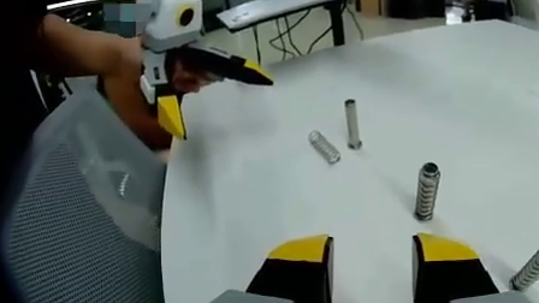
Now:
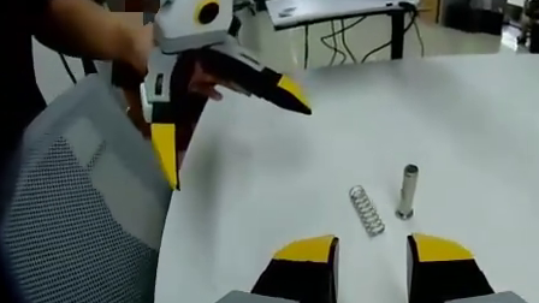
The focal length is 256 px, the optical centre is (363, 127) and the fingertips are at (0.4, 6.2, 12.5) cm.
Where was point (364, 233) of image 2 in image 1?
[325, 163]
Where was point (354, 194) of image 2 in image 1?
[313, 138]
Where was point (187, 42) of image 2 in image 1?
[172, 42]
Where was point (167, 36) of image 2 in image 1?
[158, 38]
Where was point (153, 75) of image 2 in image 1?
[150, 68]
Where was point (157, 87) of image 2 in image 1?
[155, 75]
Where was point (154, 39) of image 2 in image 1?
[143, 45]
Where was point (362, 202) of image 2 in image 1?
[322, 144]
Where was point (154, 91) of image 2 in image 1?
[154, 78]
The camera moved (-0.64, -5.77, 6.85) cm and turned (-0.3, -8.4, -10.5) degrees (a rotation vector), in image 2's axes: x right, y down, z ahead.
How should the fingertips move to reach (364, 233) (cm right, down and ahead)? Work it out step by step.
Match in image 1: (325, 163)
Lens distortion: too large to triangulate
Depth by eye ~ 20.9 cm
Right of the camera ~ 0.1 cm
Down from the camera ~ 9.3 cm
From the fingertips = (right, down, depth) - fingertips = (0.1, 9.3, 20.9) - (0.4, 6.2, 12.5) = (-0.3, 3.1, 8.4) cm
Would closing now pinch that exact spot? no
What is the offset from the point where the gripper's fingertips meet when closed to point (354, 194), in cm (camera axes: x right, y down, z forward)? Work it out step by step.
Match in image 1: (313, 138)
Lens distortion: small
With the camera's turn undone = (313, 138) rotated by (0.3, 8.4, 10.5) degrees = (350, 131)
Shift in y = 131 - 194 = -63 px
Pixels from centre = 131 - 127 = 4 px
Depth = (focal length * move down - pixels from centre * move ahead) / shift = (256 * (-5.77) - 4 * 6.85) / (-63) = (-1477.12 - 27.4) / (-63) = -1504.52 / (-63) = 23.9 cm
Right of the camera = (x - centre x) * depth / focal length = (354 - 363) * 23.9 / 256 = -0.8 cm
Down from the camera = (y - centre y) * depth / focal length = (194 - 127) * 23.9 / 256 = 6.3 cm
From the fingertips = (right, down, depth) - fingertips = (-0.8, 6.3, 23.9) - (0.4, 6.2, 12.5) = (-1.2, 0.1, 11.4) cm
Would closing now pinch that exact spot? no
